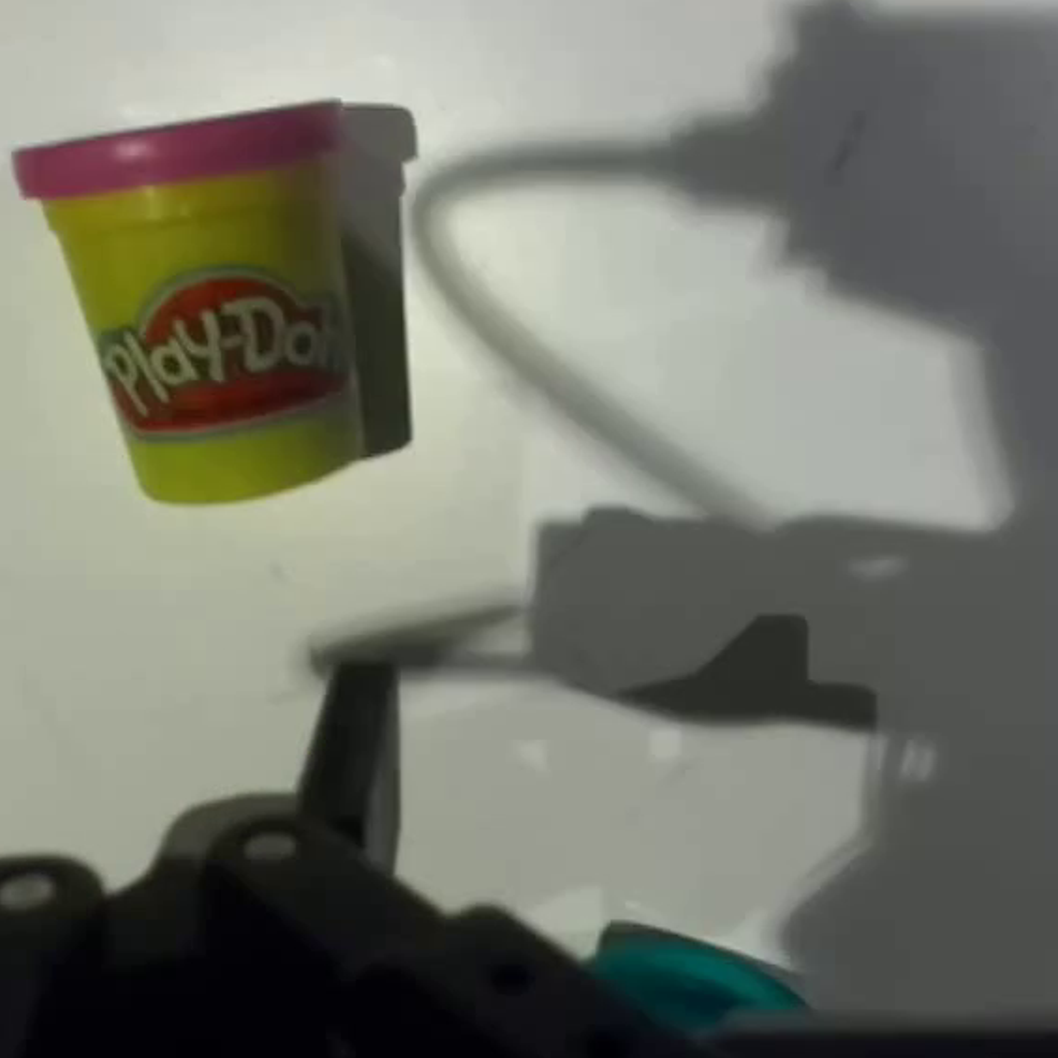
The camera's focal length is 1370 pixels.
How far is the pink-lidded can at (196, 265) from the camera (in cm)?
19.7
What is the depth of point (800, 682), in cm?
24.5
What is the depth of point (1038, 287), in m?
0.227
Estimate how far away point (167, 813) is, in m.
0.264
